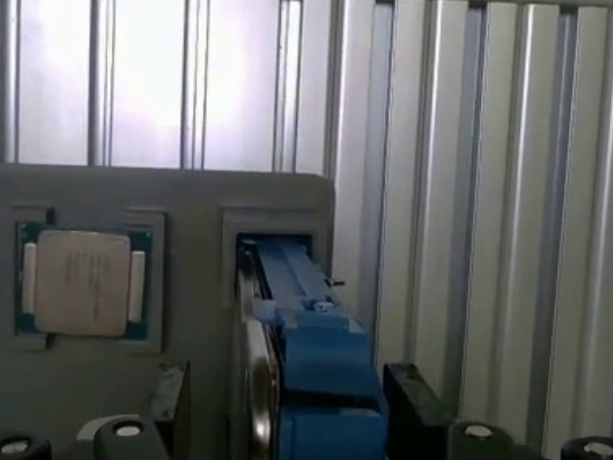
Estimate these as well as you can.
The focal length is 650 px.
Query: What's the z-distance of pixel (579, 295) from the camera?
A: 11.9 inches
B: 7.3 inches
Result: A
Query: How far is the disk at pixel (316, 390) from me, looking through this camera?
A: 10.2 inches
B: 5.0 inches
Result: B
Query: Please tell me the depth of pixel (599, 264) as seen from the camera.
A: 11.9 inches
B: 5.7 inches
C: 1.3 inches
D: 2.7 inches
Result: A
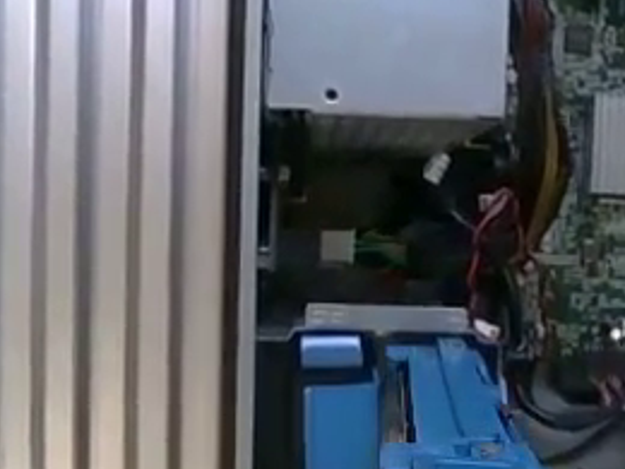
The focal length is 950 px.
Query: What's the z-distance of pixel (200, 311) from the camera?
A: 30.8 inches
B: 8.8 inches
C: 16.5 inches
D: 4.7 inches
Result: C
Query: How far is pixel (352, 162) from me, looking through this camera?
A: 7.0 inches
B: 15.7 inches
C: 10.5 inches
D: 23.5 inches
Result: B
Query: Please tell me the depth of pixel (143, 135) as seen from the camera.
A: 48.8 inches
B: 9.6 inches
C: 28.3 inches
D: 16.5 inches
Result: D
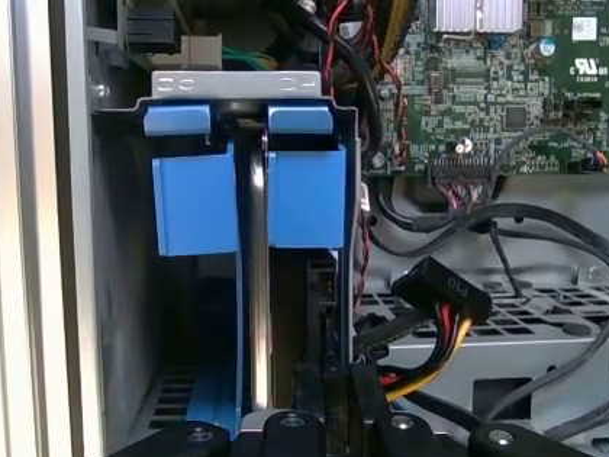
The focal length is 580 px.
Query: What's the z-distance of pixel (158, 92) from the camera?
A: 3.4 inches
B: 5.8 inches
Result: B
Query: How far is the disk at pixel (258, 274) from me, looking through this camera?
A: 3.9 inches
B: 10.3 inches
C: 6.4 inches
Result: C
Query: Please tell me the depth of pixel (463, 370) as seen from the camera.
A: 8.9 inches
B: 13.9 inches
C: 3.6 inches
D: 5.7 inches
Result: A
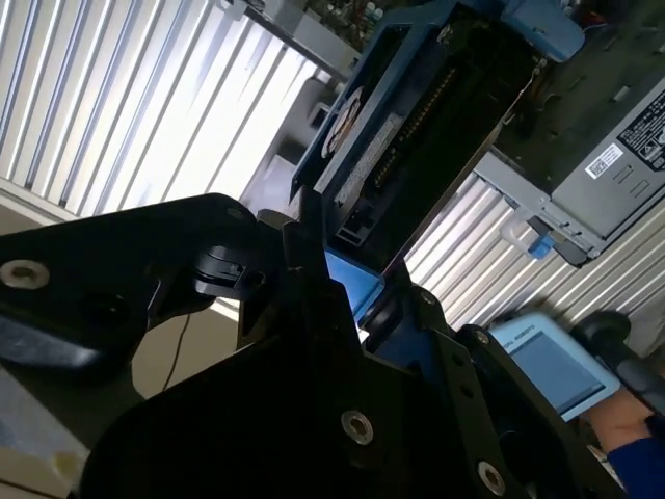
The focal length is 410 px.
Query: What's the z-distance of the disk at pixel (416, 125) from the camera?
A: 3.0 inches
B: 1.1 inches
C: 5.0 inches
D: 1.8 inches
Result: C
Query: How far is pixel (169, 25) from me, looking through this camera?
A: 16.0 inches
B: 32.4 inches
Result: A
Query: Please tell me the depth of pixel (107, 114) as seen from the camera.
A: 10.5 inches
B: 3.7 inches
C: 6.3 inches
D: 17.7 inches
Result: D
